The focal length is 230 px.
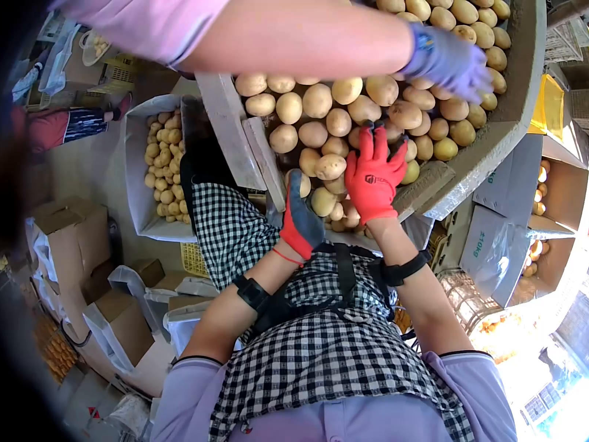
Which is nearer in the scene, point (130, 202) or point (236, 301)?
point (236, 301)

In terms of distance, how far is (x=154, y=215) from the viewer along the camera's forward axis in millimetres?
804

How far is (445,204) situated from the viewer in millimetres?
322

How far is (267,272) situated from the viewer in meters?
0.356

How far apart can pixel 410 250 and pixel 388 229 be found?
52 mm

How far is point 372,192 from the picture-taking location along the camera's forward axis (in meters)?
0.347

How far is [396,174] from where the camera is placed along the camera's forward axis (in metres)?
0.345

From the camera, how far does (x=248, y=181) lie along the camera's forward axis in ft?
1.089

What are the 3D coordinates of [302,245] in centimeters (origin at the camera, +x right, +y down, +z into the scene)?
(1.2, 4.1, 37.6)

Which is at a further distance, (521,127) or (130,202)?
(130,202)

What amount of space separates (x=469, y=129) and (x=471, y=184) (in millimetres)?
108

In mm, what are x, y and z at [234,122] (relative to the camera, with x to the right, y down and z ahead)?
(-88, -136, 288)

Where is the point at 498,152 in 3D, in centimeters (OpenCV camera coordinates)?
(34.6, -11.7, 25.5)

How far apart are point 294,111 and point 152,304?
1521 mm

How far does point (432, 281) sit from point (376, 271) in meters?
0.106

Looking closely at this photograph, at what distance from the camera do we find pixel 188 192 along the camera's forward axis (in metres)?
0.482

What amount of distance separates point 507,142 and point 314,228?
39.4 cm

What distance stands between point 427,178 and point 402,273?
18.6 cm

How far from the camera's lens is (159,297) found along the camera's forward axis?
120.7cm

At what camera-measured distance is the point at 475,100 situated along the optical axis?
0.198 metres
